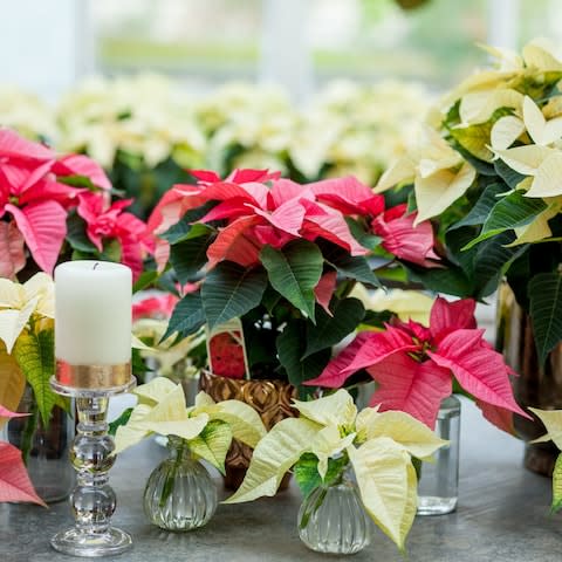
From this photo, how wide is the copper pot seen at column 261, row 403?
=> 11cm
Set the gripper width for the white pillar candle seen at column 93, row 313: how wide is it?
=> 7cm
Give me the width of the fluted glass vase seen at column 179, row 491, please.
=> 7cm
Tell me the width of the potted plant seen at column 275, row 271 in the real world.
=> 27cm
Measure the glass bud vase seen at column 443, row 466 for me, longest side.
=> 12cm
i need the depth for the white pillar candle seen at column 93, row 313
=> 168cm
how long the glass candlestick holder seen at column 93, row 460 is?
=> 18cm
